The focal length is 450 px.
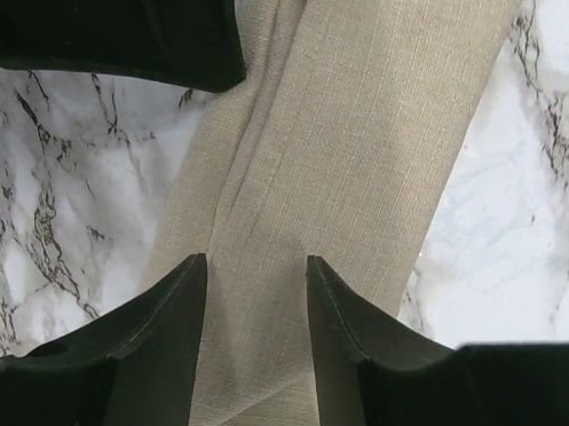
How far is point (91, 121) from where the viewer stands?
0.165 meters

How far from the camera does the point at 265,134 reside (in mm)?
152

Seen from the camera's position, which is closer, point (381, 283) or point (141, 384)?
point (141, 384)

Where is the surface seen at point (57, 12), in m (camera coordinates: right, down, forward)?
(-0.050, -0.045, 0.097)

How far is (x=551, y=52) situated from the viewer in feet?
0.575

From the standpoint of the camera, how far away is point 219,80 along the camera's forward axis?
0.146m

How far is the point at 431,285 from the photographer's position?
188 millimetres

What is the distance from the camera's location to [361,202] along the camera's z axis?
15.6cm

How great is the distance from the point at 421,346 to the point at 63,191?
144mm

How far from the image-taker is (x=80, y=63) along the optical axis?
0.351 ft

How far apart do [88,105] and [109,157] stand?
2.0 cm

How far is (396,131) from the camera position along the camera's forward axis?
0.153 m

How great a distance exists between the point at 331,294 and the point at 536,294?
131mm

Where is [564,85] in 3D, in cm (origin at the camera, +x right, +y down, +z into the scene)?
(11.1, -5.1, 17.8)

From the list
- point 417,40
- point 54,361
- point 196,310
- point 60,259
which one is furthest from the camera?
point 60,259

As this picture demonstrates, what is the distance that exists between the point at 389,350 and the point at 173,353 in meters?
0.048

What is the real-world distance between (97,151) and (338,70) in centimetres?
9.3

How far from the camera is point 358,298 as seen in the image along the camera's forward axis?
0.346 feet

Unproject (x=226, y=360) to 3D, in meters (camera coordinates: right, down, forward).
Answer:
(-0.021, 0.052, 0.160)

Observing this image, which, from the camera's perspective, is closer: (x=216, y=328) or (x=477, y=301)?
(x=216, y=328)

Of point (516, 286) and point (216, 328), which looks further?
point (516, 286)

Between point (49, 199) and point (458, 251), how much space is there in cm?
16.4

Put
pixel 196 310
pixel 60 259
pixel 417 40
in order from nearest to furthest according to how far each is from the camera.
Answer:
pixel 196 310 < pixel 417 40 < pixel 60 259
